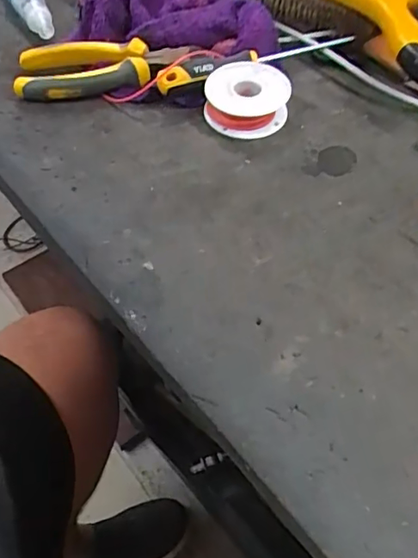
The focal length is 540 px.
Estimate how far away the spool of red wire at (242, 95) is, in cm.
40.5
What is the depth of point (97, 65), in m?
0.42
